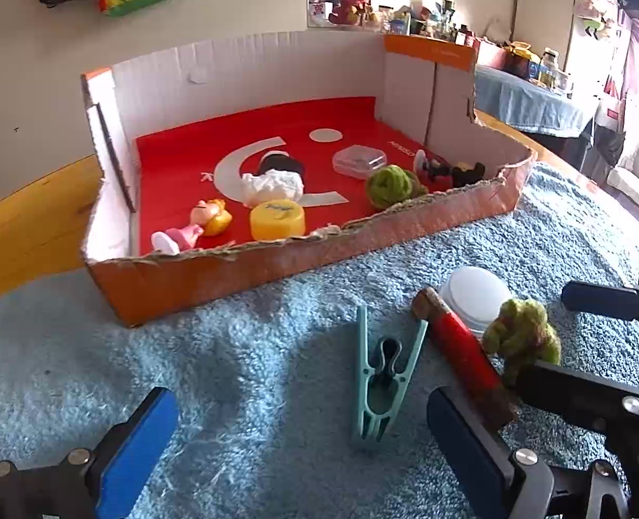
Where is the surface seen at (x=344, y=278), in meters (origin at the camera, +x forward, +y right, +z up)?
(0.164, 0.013, -0.010)

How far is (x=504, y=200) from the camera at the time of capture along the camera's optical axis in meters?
0.199

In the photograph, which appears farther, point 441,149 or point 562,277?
point 441,149

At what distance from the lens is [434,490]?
3.50 inches

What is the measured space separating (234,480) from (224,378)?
0.042 meters

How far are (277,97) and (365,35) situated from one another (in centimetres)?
11.9

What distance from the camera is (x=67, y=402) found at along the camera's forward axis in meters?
0.102

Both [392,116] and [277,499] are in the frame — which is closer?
[277,499]

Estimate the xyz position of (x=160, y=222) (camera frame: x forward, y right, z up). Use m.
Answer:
(0.194, -0.105, 0.027)

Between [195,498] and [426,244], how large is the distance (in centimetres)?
17.6

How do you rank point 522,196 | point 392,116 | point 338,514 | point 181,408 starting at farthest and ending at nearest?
point 392,116, point 522,196, point 181,408, point 338,514

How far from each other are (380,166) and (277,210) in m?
0.104

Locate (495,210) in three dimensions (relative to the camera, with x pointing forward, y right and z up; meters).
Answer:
(0.209, 0.129, 0.039)

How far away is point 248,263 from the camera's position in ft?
0.429

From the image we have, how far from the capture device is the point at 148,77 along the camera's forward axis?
0.222 meters

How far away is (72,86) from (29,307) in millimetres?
1143

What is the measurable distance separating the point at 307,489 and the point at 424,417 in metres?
0.053

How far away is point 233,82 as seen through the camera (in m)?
0.264

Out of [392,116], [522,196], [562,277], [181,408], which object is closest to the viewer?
[181,408]

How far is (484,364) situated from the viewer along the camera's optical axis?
0.115m

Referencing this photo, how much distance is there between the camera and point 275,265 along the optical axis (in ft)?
0.465

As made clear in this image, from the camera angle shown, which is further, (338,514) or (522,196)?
(522,196)

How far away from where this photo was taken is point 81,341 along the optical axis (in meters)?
0.127
